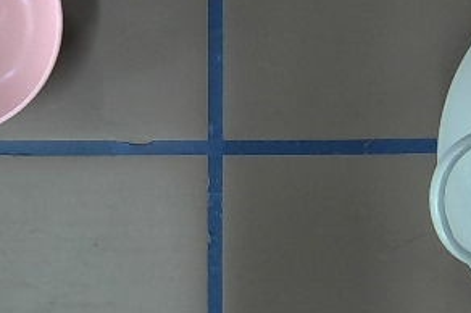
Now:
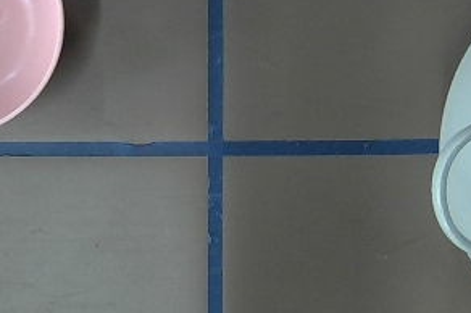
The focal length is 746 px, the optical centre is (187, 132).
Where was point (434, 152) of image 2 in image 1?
[433, 153]
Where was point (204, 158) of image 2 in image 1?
[203, 158]
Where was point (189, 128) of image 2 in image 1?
[188, 127]
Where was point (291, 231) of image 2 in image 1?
[290, 231]
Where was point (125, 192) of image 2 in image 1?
[123, 192]
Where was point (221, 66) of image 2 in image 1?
[220, 65]
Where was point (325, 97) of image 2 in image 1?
[324, 96]
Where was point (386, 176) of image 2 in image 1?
[385, 176]
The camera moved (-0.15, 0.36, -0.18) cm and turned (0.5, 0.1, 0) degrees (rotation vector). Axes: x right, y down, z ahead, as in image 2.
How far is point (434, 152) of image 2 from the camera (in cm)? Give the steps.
In image 1: (433, 153)
Lens distortion: small
Corrected for the turn = (433, 153) rotated by (-0.5, -0.1, 0) degrees = (432, 160)
Parallax in y = 160 − 152 = 8 px, too small to triangulate
Depth ≈ 48.8 cm
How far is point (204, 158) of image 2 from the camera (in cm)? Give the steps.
In image 1: (203, 158)
Lens distortion: small
Corrected for the turn = (203, 158) rotated by (-0.5, -0.1, 0) degrees = (202, 165)
Parallax in y = 165 − 158 = 7 px, too small to triangulate
Depth ≈ 49.1 cm
